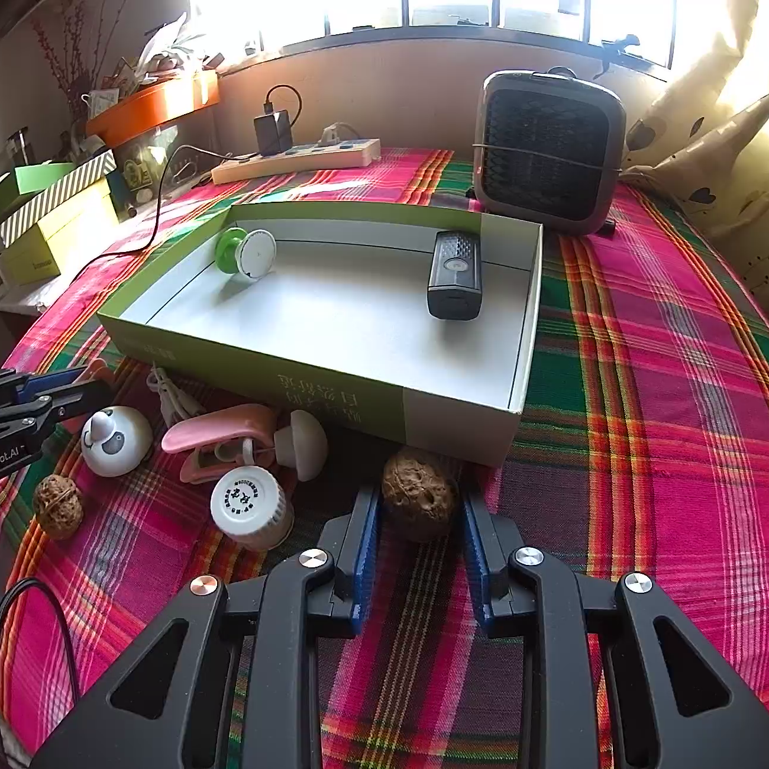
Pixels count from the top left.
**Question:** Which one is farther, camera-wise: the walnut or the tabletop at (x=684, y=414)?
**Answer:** the tabletop

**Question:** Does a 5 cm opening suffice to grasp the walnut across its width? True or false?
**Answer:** true

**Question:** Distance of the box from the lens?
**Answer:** about 12.9 cm

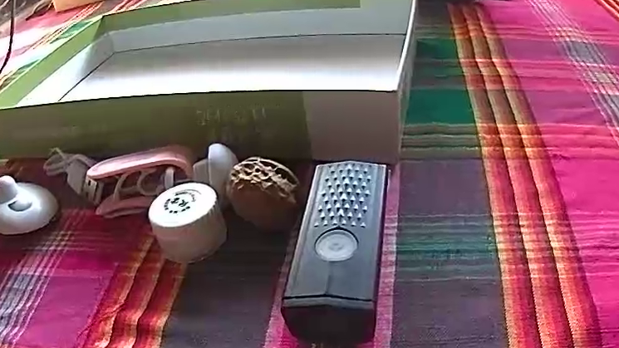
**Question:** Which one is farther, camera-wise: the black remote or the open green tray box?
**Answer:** the open green tray box

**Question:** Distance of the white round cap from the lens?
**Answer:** about 17.5 cm

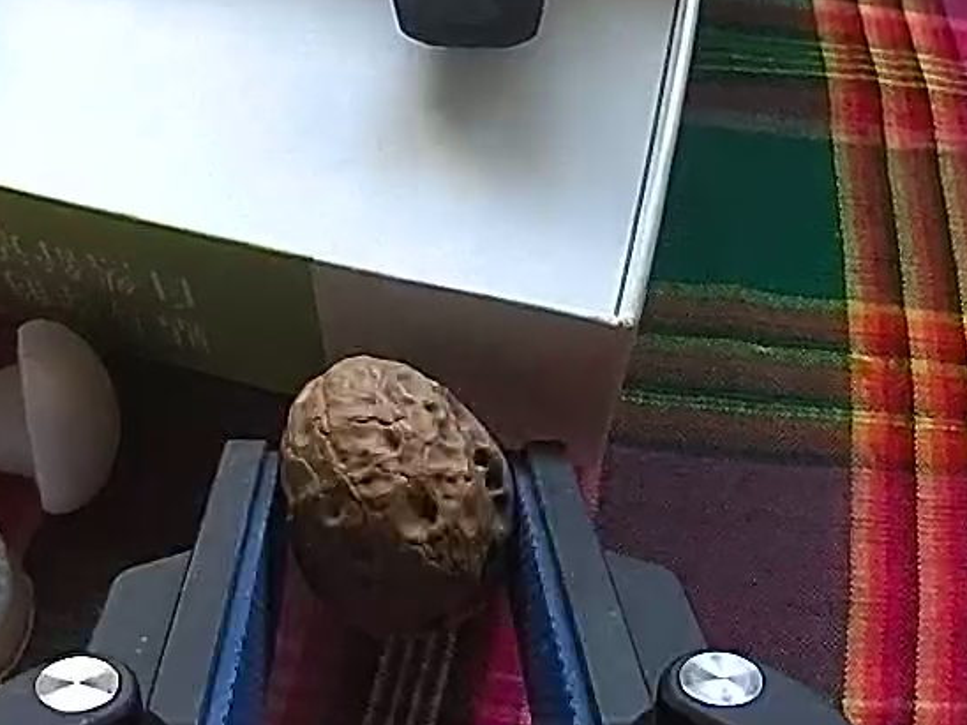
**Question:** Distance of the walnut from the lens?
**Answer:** about 10.4 cm

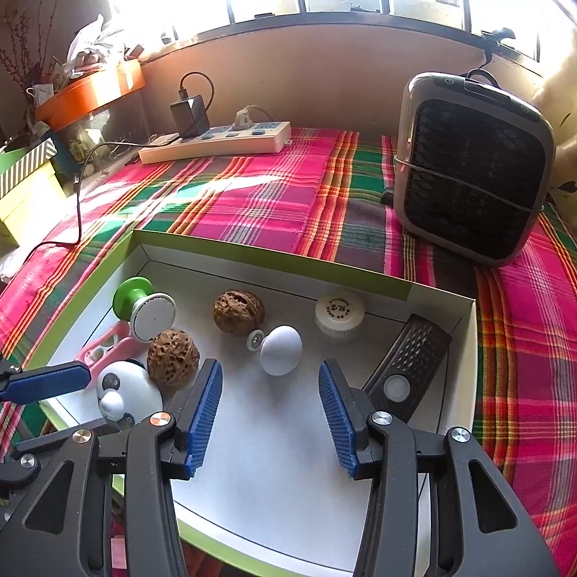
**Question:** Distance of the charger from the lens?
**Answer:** about 33.8 cm

